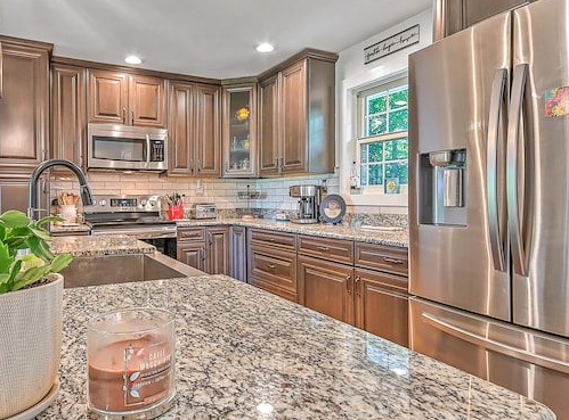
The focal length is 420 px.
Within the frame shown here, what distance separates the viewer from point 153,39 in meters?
3.32

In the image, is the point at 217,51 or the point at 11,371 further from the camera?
the point at 217,51

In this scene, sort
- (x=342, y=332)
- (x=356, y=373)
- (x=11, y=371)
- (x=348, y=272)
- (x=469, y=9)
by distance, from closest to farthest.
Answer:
(x=11, y=371) → (x=356, y=373) → (x=342, y=332) → (x=469, y=9) → (x=348, y=272)

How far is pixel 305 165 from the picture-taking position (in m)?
3.64

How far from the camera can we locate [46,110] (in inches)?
139

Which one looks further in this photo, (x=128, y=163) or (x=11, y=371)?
(x=128, y=163)

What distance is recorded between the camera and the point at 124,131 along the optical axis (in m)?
3.97

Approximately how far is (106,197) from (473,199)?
3.62 metres

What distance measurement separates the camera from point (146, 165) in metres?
4.08

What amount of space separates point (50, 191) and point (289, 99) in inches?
94.3

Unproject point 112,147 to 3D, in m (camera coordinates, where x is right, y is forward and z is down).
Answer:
(-1.62, 3.94, -0.59)

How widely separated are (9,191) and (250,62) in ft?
7.73

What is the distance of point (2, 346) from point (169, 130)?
404 cm

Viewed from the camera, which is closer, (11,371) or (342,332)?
(11,371)

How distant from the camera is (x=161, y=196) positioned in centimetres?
453

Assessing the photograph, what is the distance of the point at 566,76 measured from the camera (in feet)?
4.51

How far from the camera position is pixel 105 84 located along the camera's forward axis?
12.9 feet

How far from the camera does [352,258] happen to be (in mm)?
2634

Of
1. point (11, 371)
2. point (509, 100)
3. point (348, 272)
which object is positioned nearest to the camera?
point (11, 371)

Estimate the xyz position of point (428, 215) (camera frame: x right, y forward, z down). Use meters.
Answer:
(0.66, 1.95, 0.02)

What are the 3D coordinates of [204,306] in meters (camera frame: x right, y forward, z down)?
(-0.19, 0.98, 0.22)

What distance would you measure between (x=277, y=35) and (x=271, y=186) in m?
1.77

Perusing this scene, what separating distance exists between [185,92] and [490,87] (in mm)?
3387
